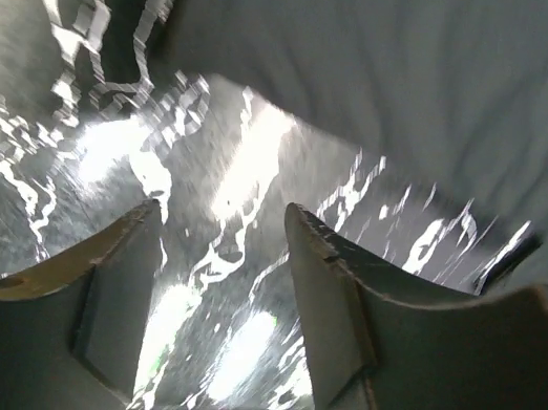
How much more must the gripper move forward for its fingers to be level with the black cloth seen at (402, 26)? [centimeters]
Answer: Approx. 10.6 cm.
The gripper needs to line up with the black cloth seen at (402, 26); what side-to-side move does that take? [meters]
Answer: Looks like 0.090 m to the right.
